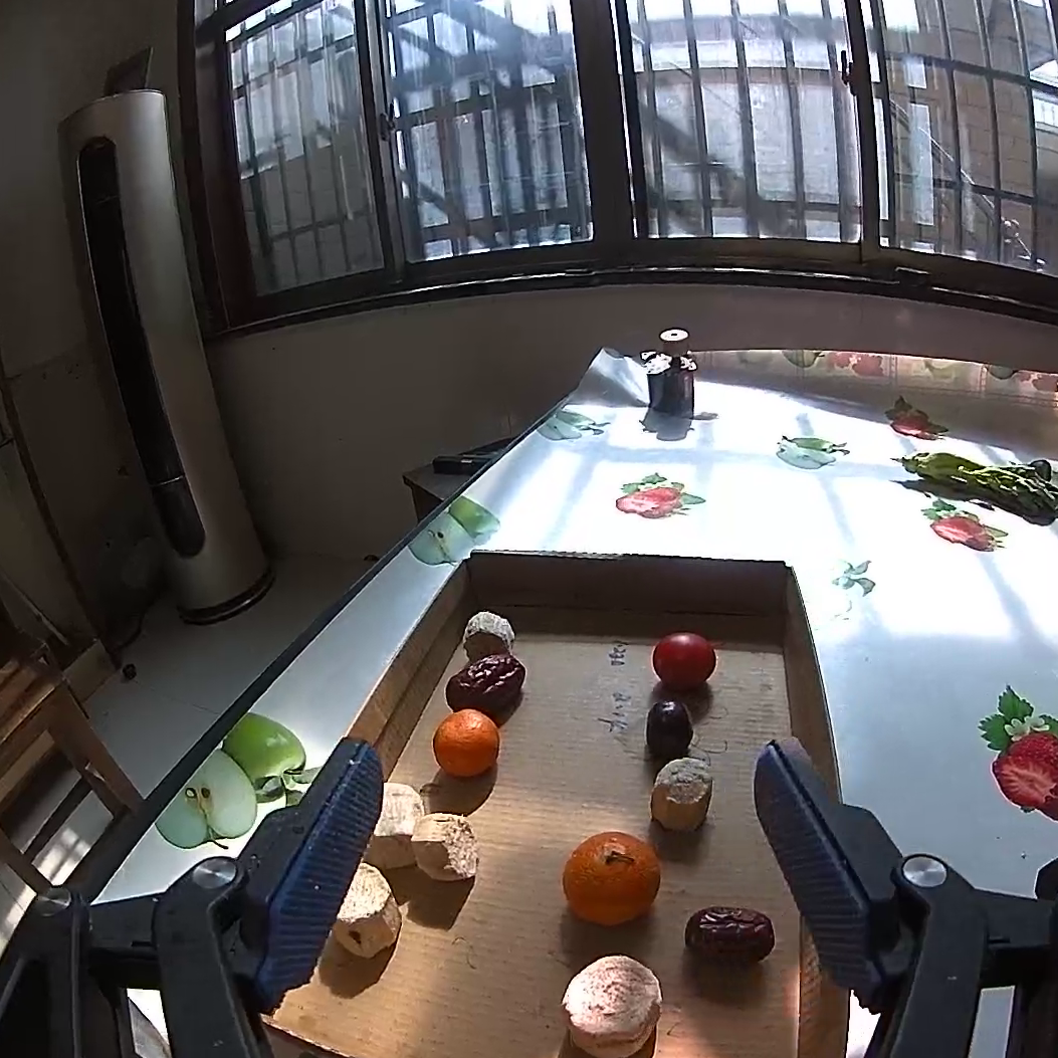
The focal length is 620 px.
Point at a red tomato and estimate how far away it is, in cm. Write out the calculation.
Position in the image: (681, 658)
Edge pixels: (652, 661), (715, 661)
Size in the image = 715 - 652 = 63 px
Real size ≈ 3.2 cm
Depth = focal length * real size / size in the image = 620 * 3.2 / 63 = 31.5 cm
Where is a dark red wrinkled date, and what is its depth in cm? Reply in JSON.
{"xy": [731, 934], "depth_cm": 18.1}
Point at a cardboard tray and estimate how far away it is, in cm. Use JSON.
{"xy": [458, 1008], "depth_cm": 18.0}
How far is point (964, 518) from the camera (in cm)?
44.1
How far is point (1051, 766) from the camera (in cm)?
23.0
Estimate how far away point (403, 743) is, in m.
0.30
